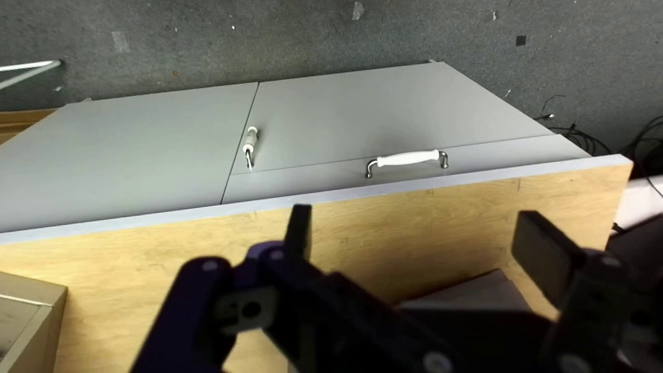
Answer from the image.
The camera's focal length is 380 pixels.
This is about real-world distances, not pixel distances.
**How far from the spot at <287, 275> is the spot at <617, 329>? Answer in a sentence.**
Measured point to point, the spot at <617, 329> and the spot at <287, 275> are 7.7 centimeters apart.

**Give me the depth of the spot at <342, 303>. Answer in a sentence.**
The spot at <342, 303> has a depth from the camera of 8.7 centimeters.

**If you measured from the camera, would the spot at <389, 339> or the spot at <287, 275> be closer? Answer in a sentence.**
Between the spot at <389, 339> and the spot at <287, 275>, the one that comes first in depth is the spot at <389, 339>.

**How far is the spot at <438, 328> from where the picture was taken? Answer in a sentence.**
The distance from the camera to the spot at <438, 328> is 8.7 centimeters.

